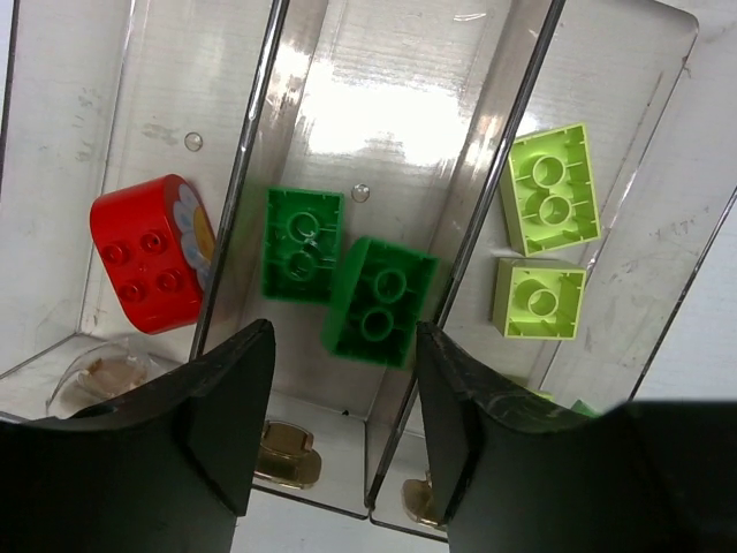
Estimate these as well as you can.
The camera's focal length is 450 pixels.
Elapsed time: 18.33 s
What's the horizontal offset of the red brick near (x=150, y=252) from the tool tip in this view? Round it. Tell me briefly. -> Around 3 inches left.
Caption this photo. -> Gripper above toy bricks in clear bins
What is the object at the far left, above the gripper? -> It is a red toy block with rounded ends and a flower on its side.
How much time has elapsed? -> The elapsed time is 18.33 s.
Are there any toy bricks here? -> Yes, several.
